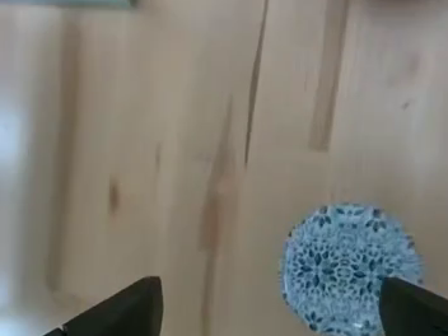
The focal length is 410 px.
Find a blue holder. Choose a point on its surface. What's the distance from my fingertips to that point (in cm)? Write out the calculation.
Where the fingertips would meet: at (273, 295), depth ≈ 11.0 cm
Blue holder: at (353, 270), depth ≈ 21.6 cm
Ahead = object depth - fingertip depth = 21.6 - 11.0 = 10.6 cm
Right of the fingertips ≈ 5.2 cm
Down from the fingertips ≈ 0.6 cm
Total distance = √(ahead² + right² + down²) = √(10.6² + 5.2² + 0.6²) = 11.8 cm
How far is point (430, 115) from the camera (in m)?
0.245
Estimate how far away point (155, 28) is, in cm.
29.4
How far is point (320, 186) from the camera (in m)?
0.262
